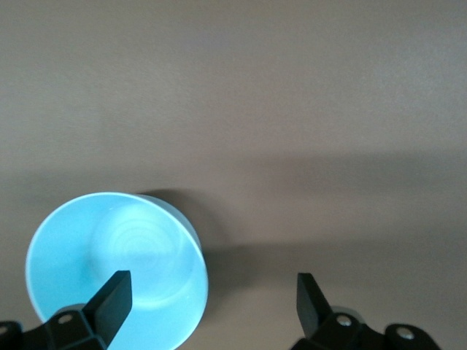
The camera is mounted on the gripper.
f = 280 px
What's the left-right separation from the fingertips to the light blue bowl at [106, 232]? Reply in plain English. Approximately 8.9 cm to the left.
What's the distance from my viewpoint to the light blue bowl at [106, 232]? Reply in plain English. I'd say 21.9 cm.
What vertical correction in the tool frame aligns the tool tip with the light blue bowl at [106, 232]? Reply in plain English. That's 0.9 cm up, gripper frame.
